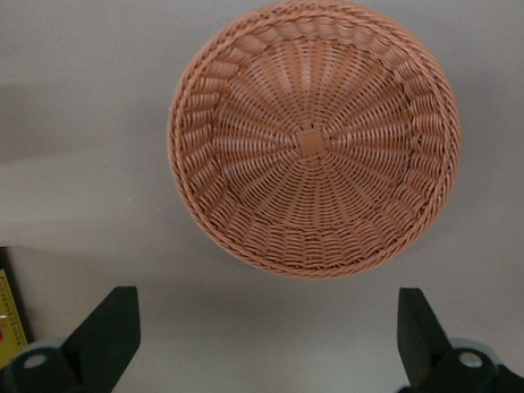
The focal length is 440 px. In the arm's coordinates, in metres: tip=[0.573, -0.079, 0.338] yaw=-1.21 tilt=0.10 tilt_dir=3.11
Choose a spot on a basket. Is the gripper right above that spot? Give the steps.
Basket: at (314, 138)
Spot straight below the gripper: (303, 123)
Gap right in the picture ≈ 0.012 m
Gap up in the picture ≈ -0.017 m
Picture right, in the arm's axes = (cos(yaw), sin(yaw)) = (cos(-1.21), sin(-1.21)) = (0.353, -0.936)
Picture up, in the arm's axes = (-sin(yaw), cos(yaw)) = (0.936, 0.353)
Move = gap right × picture right + gap up × picture up = 0.012 × (0.353, -0.936) + (-0.017) × (0.936, 0.353) = (-0.012, -0.017) m
Target = tip + move = (0.573, -0.079) + (-0.012, -0.017) = (0.561, -0.096) m
Distance to move = √((-0.012)² + (-0.017)²) = 0.021 m
Lined up (within 0.02 m)? 0.021 ≥ 0.02, so no
